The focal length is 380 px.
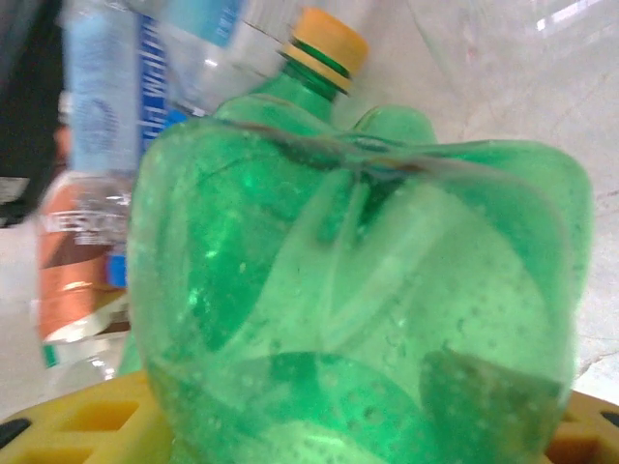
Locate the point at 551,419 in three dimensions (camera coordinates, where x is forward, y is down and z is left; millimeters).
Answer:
(60, 30, -40)

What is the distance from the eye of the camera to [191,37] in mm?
198

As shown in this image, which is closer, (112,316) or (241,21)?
(241,21)

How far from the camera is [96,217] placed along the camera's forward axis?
0.697 ft

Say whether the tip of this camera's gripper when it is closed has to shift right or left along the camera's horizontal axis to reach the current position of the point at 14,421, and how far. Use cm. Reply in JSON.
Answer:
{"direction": "left", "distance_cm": 4.9}

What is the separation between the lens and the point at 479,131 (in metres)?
0.149

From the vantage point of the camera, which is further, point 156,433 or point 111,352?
point 111,352

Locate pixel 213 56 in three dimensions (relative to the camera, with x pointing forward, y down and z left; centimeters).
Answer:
(20.3, -9.5, 4.9)

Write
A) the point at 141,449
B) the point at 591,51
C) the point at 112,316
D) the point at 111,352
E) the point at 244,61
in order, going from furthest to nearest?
the point at 111,352 → the point at 112,316 → the point at 244,61 → the point at 591,51 → the point at 141,449

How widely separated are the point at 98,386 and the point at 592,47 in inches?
6.91

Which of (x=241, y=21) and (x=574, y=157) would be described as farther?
(x=241, y=21)

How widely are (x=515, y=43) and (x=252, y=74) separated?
4.92 inches

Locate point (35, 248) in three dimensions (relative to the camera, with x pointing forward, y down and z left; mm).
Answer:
(357, 15, 256)

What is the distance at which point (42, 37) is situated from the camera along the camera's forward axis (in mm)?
221

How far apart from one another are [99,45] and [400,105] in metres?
0.149

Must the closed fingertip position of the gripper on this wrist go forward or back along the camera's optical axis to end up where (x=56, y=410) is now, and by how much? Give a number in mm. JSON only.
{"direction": "back", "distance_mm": 28}

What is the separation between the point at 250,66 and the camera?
20.5 centimetres

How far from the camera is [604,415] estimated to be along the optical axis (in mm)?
61

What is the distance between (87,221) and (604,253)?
0.819 ft

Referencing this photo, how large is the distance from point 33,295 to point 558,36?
44.3 cm

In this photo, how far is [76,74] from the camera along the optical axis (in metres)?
0.195

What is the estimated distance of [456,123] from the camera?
153mm

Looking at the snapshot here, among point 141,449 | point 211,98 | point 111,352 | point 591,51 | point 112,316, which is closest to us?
point 141,449

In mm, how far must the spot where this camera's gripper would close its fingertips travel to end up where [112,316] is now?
180

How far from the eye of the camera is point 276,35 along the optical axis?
0.642ft

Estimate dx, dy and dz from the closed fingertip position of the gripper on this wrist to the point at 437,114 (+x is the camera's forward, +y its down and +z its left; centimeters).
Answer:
(6.4, -8.4, -5.3)

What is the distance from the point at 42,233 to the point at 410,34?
0.229m
